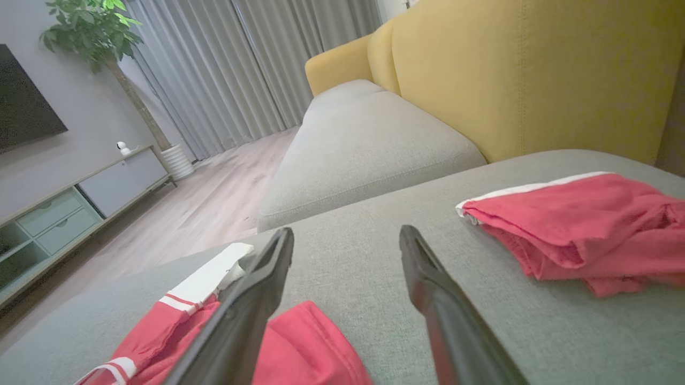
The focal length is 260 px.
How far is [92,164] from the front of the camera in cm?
232.8

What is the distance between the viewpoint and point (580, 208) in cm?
21.5

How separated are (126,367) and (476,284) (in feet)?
1.048

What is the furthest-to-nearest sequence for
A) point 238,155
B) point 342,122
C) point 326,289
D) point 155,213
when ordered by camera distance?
point 238,155
point 155,213
point 342,122
point 326,289

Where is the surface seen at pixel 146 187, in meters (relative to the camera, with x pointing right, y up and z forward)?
(-1.860, 0.255, 2.463)

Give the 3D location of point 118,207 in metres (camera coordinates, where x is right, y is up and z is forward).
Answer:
(-1.857, 0.058, 2.132)

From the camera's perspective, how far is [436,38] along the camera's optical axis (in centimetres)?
70.2

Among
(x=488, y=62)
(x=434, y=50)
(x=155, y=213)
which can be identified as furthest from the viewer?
(x=155, y=213)

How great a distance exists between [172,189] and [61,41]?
5.280 feet

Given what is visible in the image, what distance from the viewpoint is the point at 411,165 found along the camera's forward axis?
56.4 centimetres

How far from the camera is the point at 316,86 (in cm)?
257.9

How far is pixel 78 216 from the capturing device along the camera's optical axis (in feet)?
5.979

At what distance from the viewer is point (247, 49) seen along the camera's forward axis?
3.149 meters

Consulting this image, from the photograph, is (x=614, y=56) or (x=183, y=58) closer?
(x=614, y=56)

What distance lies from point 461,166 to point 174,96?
4014mm

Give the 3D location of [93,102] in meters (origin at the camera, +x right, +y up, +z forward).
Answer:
(-2.456, 1.109, 2.482)

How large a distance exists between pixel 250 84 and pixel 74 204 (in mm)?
2337

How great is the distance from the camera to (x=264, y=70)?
326.9 cm

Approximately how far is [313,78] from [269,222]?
7.697 ft

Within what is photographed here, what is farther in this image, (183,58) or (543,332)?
(183,58)

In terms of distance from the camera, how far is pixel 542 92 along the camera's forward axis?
43.2 centimetres

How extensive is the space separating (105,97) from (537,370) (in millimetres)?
3813

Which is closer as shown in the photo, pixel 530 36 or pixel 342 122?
pixel 530 36
